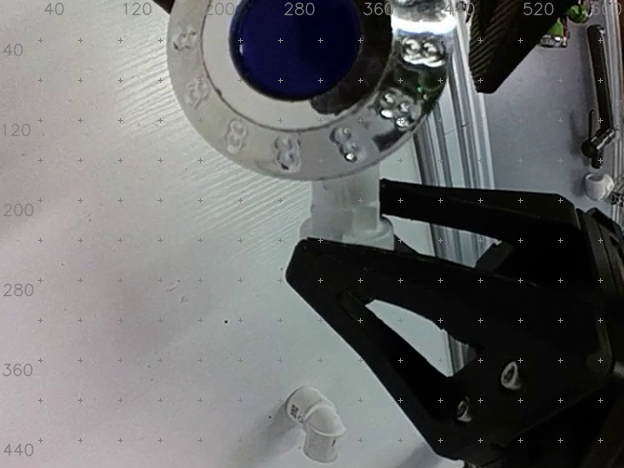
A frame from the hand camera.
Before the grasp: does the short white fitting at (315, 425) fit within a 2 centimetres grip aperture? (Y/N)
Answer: N
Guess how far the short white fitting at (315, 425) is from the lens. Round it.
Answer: About 35 centimetres
